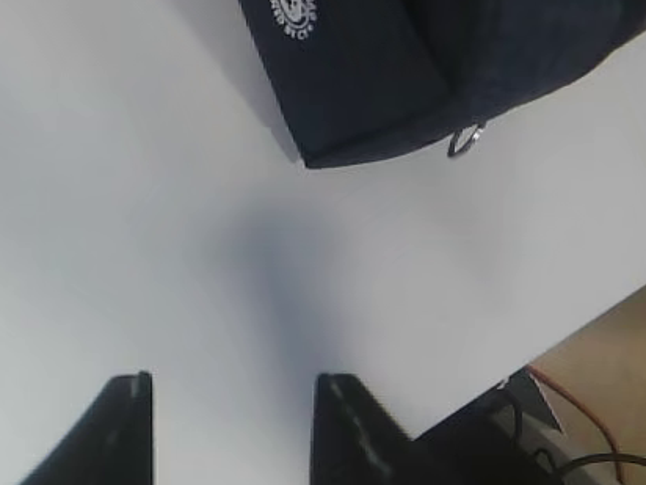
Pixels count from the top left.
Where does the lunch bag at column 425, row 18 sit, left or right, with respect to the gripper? right
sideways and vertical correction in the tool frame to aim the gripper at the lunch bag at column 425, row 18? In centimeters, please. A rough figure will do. right: 6 and up: 5
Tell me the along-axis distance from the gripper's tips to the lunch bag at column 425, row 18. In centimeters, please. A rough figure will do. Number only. 17
